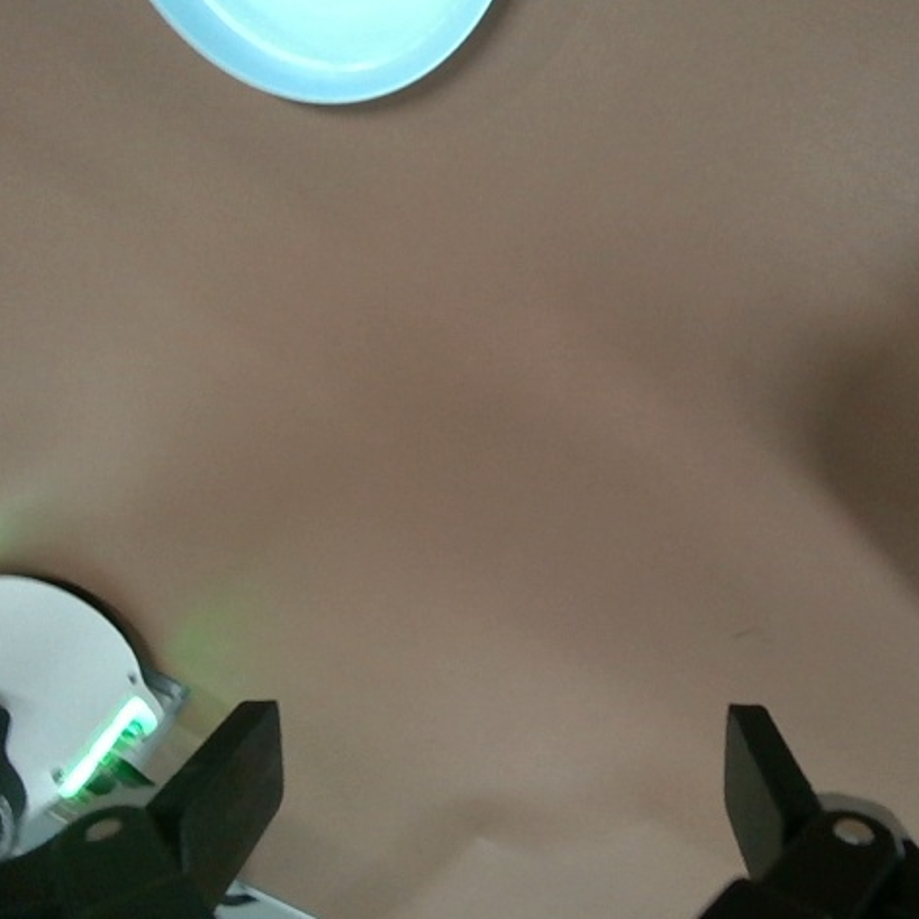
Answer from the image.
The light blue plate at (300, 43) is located 33.5 cm from the end effector's fingertips.
